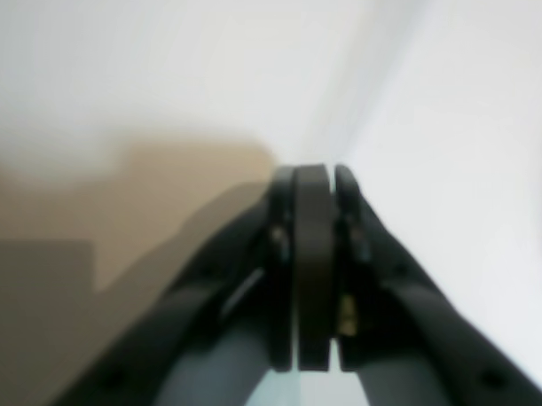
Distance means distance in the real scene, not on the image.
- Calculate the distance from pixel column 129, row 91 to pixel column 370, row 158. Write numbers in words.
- three inches
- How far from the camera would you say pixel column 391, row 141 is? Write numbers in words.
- five inches
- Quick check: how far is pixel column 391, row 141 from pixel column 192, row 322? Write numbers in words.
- three inches
